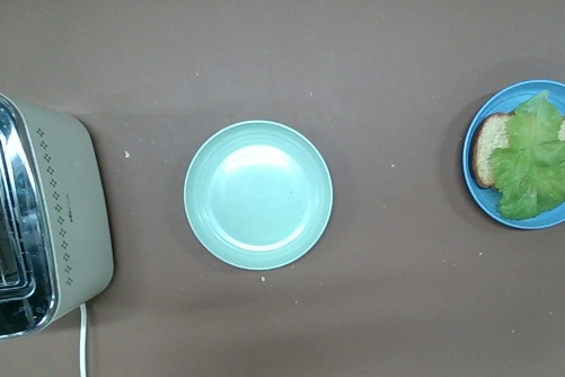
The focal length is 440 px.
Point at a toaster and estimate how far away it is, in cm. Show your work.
Position in the image: (15, 160)
Edge pixels: (15, 99), (15, 335)
Size in pixels = 335 - 99 = 236 px
Real size ~ 23.6 cm
Distance = focal length * real size / size in pixels = 440 * 23.6 / 236 = 44.0 cm
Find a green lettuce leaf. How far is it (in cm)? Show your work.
Position in the image: (533, 169)
Edge pixels: (508, 120), (553, 206)
Size in pixels = sqrt((553 - 508)**2 + (206 - 120)**2) = 97 px
Real size ~ 13.5 cm
Distance = focal length * real size / size in pixels = 440 * 13.5 / 97 = 61.2 cm
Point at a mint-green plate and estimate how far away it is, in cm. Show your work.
Position in the image: (258, 183)
Edge pixels: (184, 195), (332, 195)
Size in pixels = 332 - 184 = 148 px
Real size ~ 19.9 cm
Distance = focal length * real size / size in pixels = 440 * 19.9 / 148 = 59.2 cm
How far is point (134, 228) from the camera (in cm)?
61.3
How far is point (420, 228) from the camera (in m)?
0.623
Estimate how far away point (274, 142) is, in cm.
59.0
